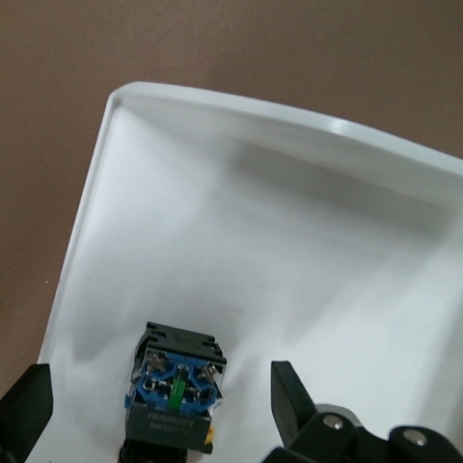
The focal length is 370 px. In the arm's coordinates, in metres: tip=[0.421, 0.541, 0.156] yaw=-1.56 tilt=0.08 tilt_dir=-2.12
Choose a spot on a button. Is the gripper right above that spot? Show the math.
Button: at (173, 387)
Spot straight below the gripper: (161, 368)
Gap right in the image ≈ 0.004 m
Gap up in the image ≈ 0.000 m
Image right, in the arm's axes = (cos(yaw), sin(yaw)) = (cos(-1.56), sin(-1.56)) = (0.011, -1.000)
Image up, in the arm's axes = (-sin(yaw), cos(yaw)) = (1.000, 0.011)
Move = gap right × image right + gap up × image up = 0.004 × (0.011, -1.000) + 0.000 × (1.000, 0.011) = (0.000, -0.004) m
Target = tip + move = (0.421, 0.541) + (0.000, -0.004) = (0.421, 0.537) m
Distance to move = √(0.000² + (-0.004)²) = 0.004 m
Lined up (within 0.02 m)? 0.004 < 0.02, so yes
